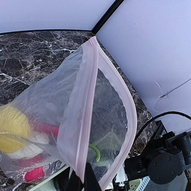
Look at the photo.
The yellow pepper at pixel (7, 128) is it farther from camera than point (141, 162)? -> no
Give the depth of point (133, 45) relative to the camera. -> about 75.4 cm
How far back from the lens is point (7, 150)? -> about 18.4 cm
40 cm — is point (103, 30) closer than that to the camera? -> no
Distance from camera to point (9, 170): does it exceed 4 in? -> yes
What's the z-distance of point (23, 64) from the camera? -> about 41.3 cm
